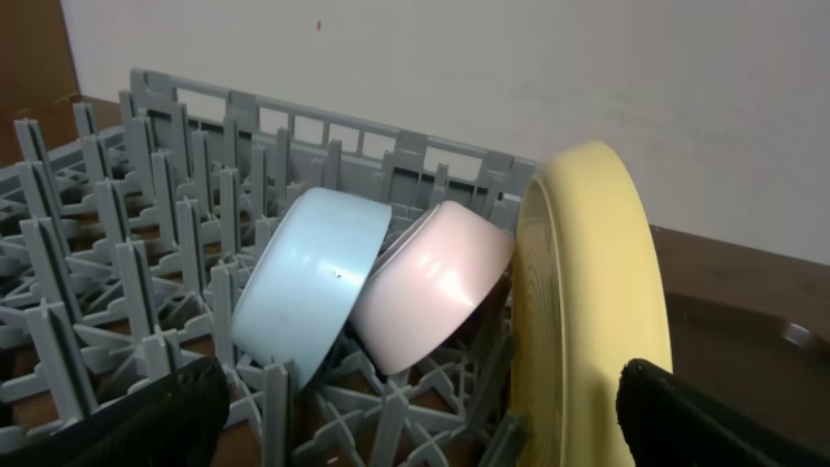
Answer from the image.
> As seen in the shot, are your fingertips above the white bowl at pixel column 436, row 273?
No.
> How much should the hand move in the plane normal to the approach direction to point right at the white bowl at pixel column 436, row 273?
0.4 inches right and 1.9 inches down.
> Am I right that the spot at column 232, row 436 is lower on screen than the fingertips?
Yes.
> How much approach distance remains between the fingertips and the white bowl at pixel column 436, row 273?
4.9 inches.
